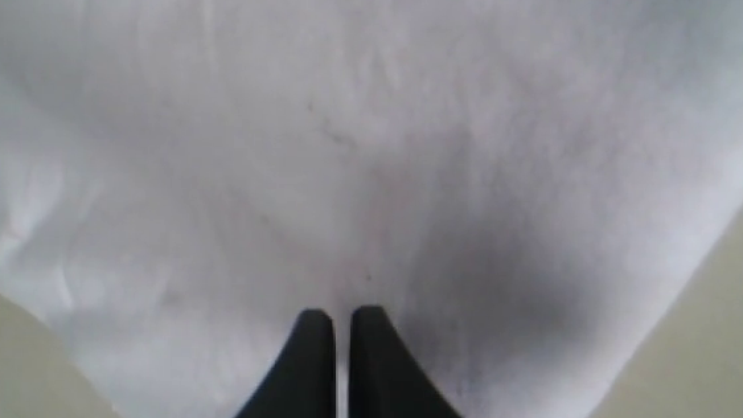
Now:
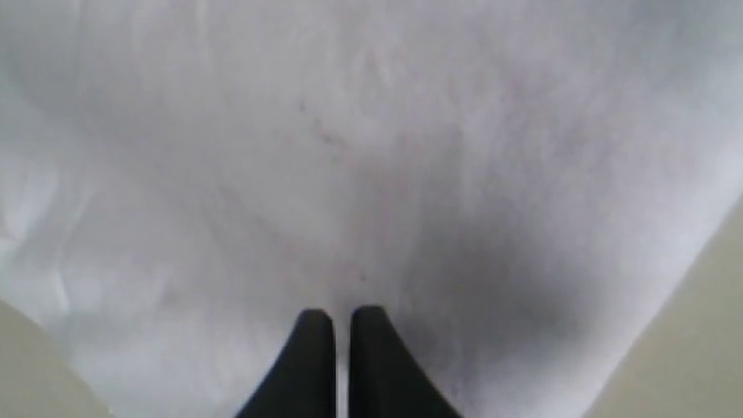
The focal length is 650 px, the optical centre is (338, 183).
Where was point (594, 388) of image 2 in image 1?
[600, 388]
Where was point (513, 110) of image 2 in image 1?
[520, 110]
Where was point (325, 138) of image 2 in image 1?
[331, 137]
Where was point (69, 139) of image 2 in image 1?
[74, 138]
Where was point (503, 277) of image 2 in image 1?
[509, 276]
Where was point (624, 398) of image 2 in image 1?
[630, 399]
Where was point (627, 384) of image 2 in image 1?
[633, 384]
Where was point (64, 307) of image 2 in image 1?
[67, 305]
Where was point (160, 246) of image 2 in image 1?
[165, 245]
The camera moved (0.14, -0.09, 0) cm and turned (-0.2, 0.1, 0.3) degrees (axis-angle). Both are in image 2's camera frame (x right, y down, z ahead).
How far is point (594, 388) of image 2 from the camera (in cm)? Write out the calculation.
In image 1: (600, 388)
Lens distortion: small
Without the rotation = (600, 388) rotated by (0.2, -0.1, -0.3) degrees = (599, 384)
Shift in x = 599 - 594 = 5 px, too small to triangulate
Depth ~ 14.9 cm
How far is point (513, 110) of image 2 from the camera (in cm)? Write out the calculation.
In image 1: (520, 110)
Lens distortion: small
Without the rotation = (520, 110) rotated by (0.2, -0.1, -0.3) degrees = (518, 107)
Shift in x = 518 - 513 = 5 px, too small to triangulate
Depth ~ 14.9 cm
